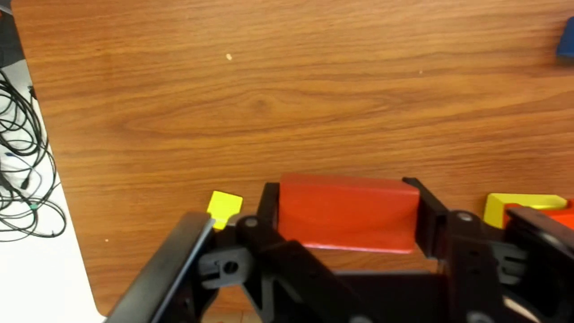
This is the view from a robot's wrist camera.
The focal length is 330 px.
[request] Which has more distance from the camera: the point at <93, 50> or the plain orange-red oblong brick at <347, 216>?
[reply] The point at <93, 50>.
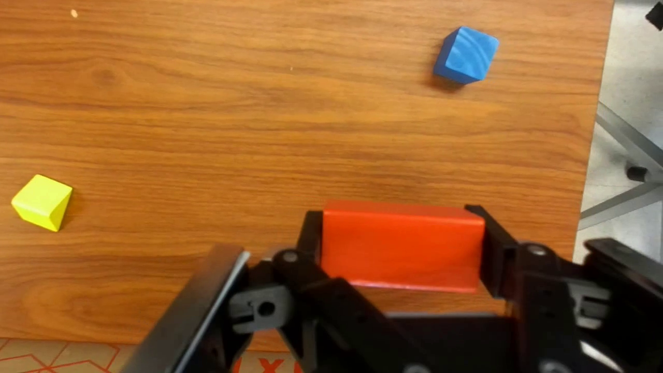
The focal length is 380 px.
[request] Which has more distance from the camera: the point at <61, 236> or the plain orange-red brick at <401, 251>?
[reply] The point at <61, 236>.
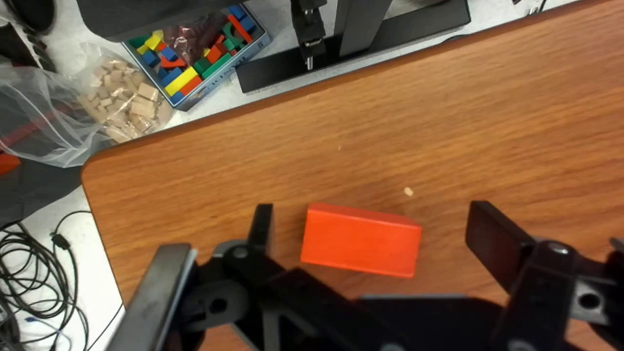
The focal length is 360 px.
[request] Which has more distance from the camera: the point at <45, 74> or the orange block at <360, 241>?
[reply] The point at <45, 74>.
